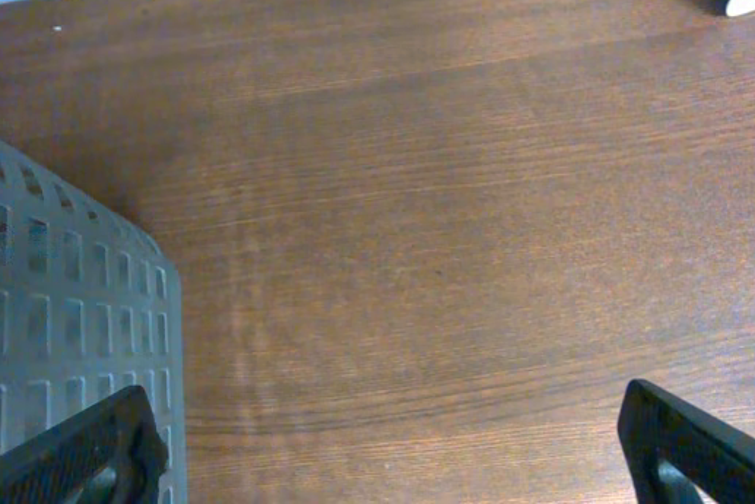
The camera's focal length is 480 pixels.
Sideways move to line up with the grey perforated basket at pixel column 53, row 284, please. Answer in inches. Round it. left 6
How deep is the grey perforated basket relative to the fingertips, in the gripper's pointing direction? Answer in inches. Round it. 5
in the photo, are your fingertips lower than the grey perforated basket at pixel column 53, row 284 yes
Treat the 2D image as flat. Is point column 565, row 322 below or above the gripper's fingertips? above
